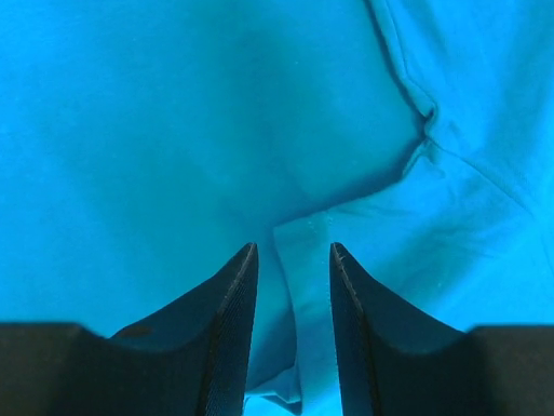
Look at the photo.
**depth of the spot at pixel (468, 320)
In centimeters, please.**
Roughly 19.6 centimeters

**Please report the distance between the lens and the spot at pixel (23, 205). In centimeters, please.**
Roughly 15.8 centimeters

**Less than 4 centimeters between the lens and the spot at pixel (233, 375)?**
No

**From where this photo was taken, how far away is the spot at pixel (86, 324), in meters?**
Roughly 0.180 meters

